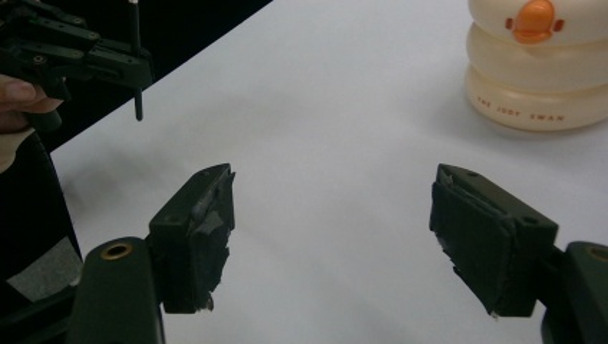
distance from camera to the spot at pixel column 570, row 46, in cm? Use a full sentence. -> From the lens, the spot at pixel column 570, row 46 is about 16.6 cm away.
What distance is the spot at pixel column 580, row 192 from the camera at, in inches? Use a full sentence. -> From where the picture was taken, the spot at pixel column 580, row 192 is about 7.2 in away.
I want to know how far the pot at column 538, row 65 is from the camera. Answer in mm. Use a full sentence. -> The distance from the camera to the pot at column 538, row 65 is 178 mm.
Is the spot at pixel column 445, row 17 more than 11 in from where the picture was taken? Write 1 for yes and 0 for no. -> 1
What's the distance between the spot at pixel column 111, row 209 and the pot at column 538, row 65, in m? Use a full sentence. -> The estimated distance from the pot at column 538, row 65 to the spot at pixel column 111, row 209 is 0.377 m.
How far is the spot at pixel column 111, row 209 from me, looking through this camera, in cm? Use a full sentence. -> The distance from the camera to the spot at pixel column 111, row 209 is 32.1 cm.
